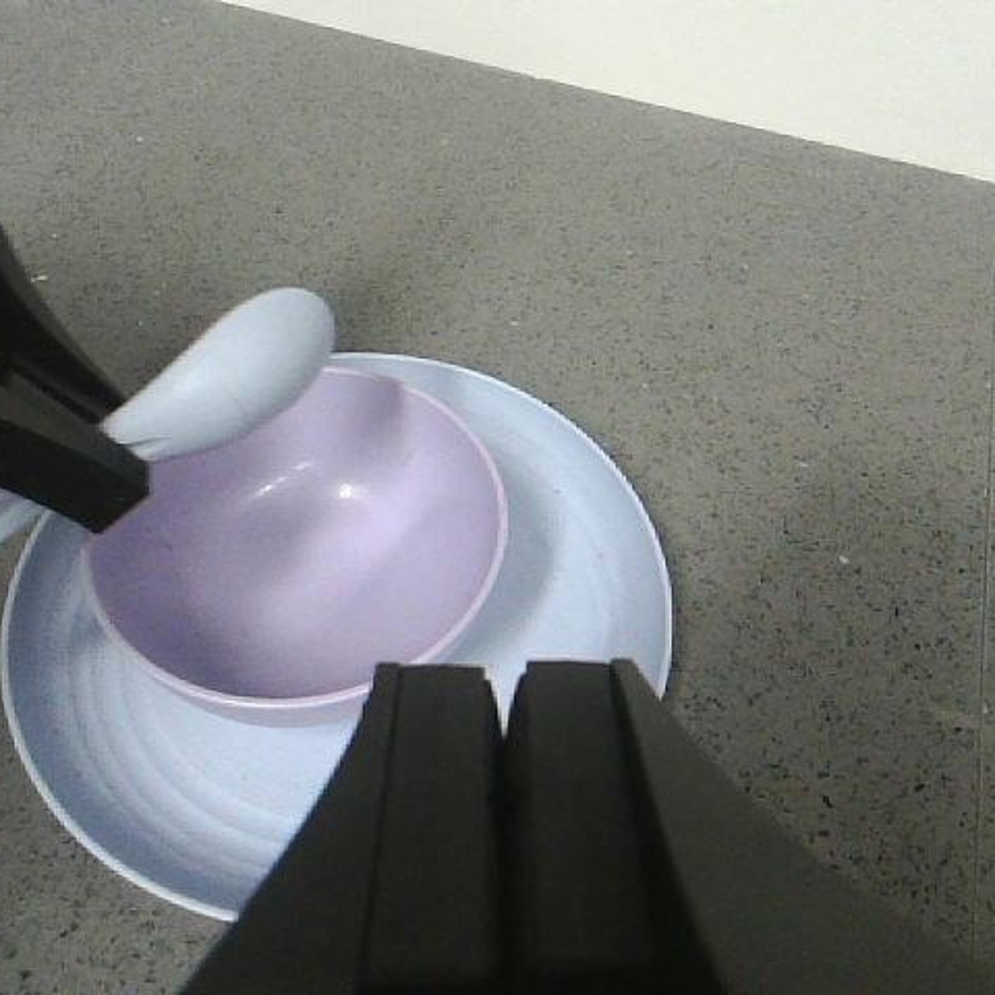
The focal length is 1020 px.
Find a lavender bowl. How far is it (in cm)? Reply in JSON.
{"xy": [311, 550], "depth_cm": 37.9}
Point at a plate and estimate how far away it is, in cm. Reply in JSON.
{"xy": [187, 799], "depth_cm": 32.3}
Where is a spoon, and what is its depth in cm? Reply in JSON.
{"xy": [262, 353], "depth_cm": 28.9}
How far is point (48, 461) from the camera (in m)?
0.258
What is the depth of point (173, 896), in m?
0.287
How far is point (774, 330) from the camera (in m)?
0.493
